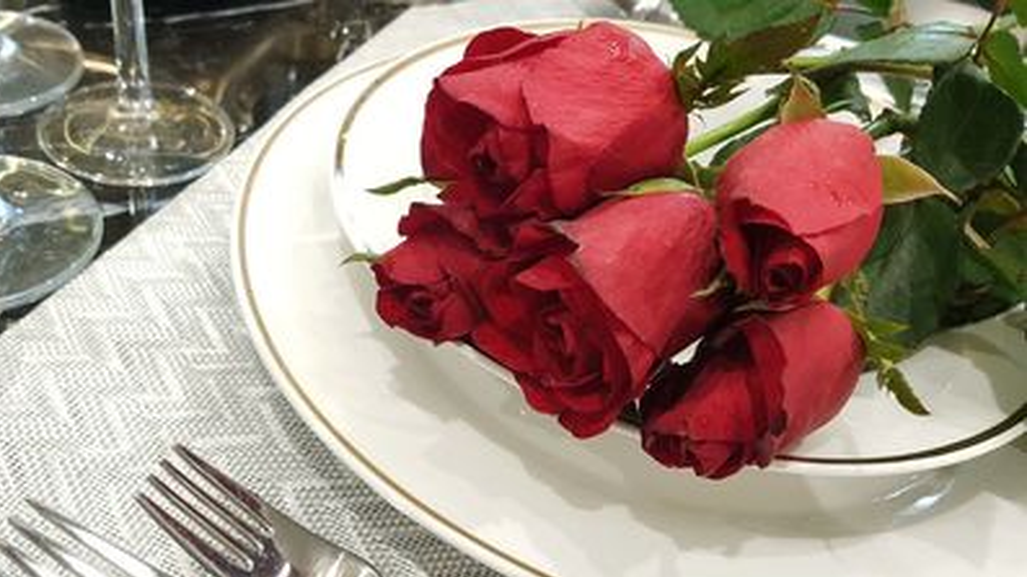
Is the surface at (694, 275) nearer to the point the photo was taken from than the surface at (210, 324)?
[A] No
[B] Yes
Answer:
B
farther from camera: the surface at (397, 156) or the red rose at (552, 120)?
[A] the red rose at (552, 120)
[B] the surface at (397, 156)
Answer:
B
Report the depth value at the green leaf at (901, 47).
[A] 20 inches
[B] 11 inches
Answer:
A
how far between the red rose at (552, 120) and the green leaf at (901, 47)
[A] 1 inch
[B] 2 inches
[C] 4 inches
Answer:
C
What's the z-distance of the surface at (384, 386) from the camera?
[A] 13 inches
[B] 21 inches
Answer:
B
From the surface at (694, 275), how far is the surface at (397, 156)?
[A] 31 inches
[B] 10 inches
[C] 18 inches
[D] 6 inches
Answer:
D
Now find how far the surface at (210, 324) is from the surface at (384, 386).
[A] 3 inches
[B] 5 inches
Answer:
A
